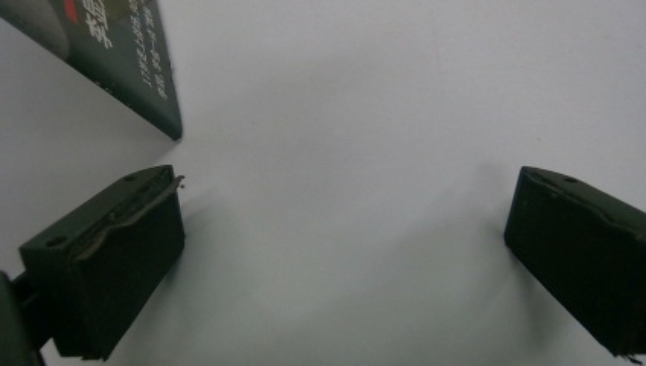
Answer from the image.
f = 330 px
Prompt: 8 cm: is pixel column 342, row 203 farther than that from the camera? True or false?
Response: true

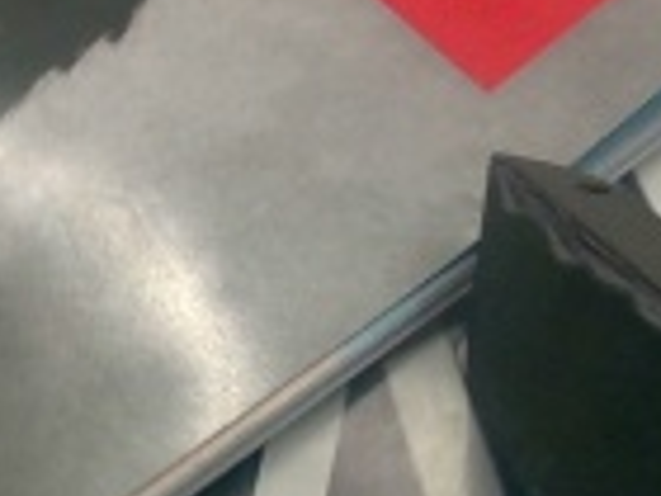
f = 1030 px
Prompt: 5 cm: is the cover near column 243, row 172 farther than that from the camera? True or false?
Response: true

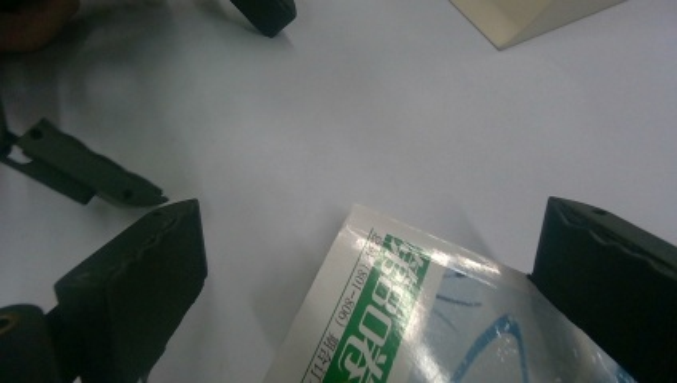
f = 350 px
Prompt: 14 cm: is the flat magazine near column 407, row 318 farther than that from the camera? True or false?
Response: false

